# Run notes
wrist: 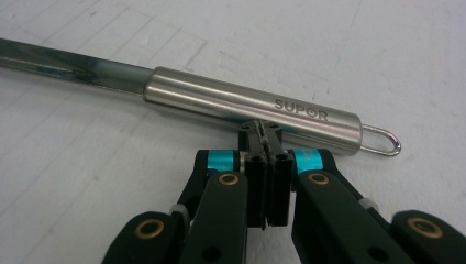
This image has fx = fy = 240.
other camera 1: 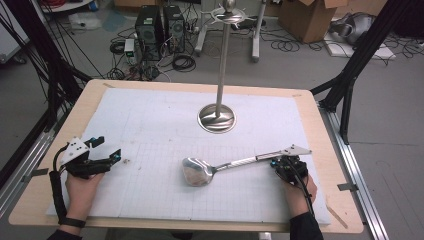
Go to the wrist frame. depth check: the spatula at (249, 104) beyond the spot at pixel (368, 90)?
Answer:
no
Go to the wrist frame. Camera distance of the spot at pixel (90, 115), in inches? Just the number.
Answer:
4.6
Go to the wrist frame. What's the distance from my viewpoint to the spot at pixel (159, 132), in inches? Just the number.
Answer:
4.5
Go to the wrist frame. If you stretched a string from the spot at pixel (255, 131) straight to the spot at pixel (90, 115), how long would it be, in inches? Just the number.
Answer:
3.3
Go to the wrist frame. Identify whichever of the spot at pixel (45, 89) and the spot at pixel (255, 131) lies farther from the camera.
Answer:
spot at pixel (45, 89)
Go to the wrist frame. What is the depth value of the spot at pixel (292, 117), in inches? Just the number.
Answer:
3.8
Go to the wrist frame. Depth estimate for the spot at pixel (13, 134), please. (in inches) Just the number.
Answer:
4.3
